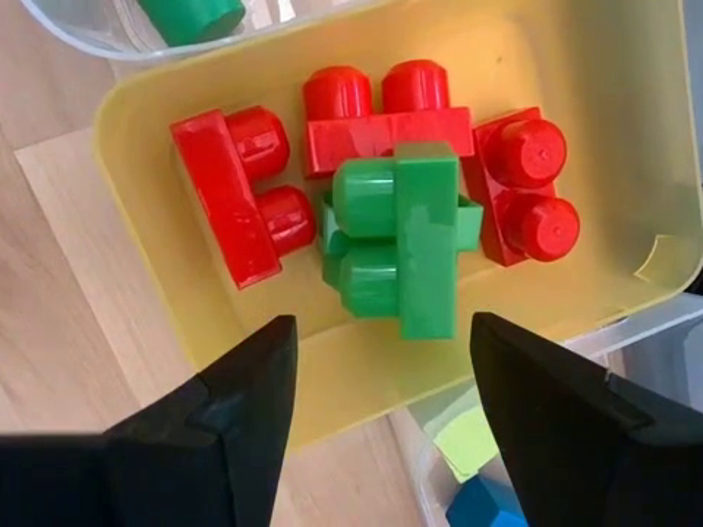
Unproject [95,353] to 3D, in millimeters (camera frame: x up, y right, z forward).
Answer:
(-39, -111, 203)

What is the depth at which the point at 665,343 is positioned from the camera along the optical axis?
0.241 metres

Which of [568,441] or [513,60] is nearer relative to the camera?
[568,441]

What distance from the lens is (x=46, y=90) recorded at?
177mm

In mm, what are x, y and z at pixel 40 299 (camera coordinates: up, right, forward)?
(-15, -130, 193)

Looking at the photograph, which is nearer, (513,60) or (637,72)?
(637,72)

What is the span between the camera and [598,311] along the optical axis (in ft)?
0.599

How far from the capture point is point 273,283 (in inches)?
8.35

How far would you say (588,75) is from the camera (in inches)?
7.79

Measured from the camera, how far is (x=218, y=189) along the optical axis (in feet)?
0.550

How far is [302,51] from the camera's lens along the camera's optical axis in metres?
0.157

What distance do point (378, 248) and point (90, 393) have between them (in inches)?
5.74

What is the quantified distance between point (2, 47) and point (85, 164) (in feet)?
0.162

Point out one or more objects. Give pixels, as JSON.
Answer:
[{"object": "yellow bin", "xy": [161, 220]}]

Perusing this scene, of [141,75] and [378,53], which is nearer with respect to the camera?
[141,75]

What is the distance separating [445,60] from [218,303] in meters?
0.143

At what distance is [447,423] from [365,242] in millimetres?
72

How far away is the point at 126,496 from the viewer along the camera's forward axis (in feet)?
0.122
